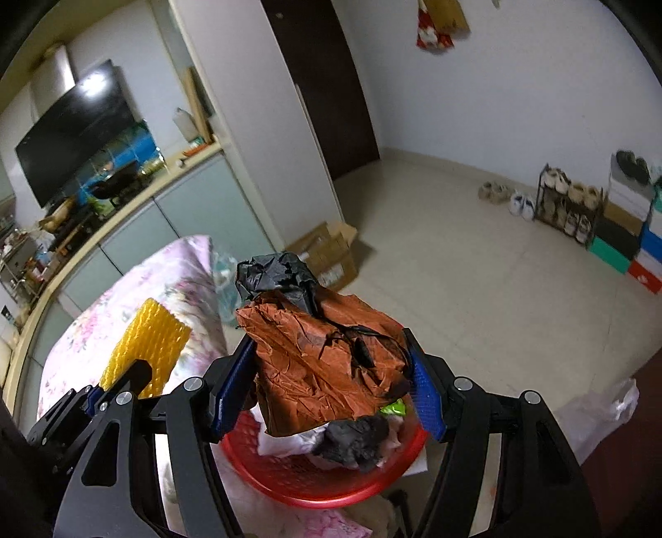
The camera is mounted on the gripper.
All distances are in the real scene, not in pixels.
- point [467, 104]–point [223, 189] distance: 155.5 cm.
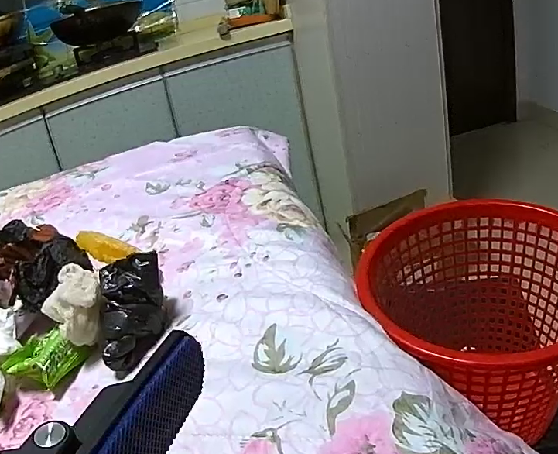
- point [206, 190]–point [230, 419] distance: 30.5 cm.
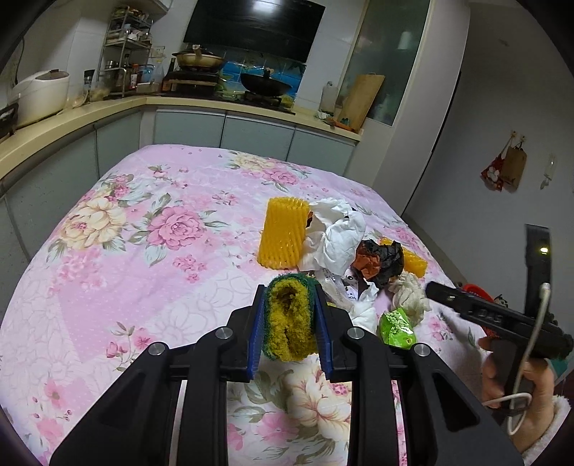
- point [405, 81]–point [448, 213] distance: 161.7 cm.
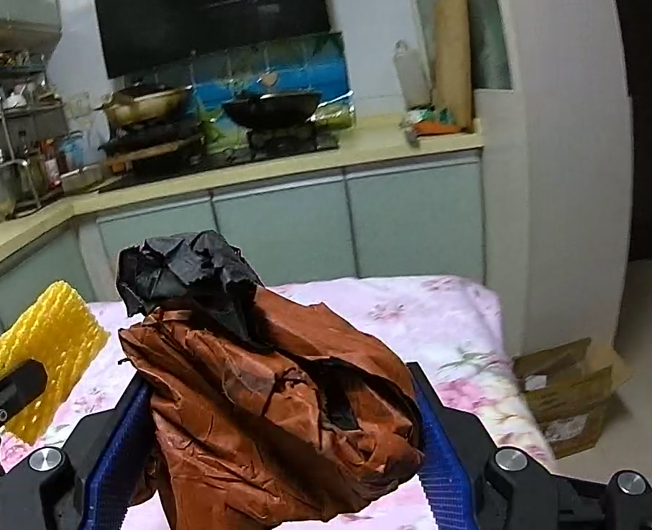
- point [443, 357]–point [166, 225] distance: 96.3 cm.
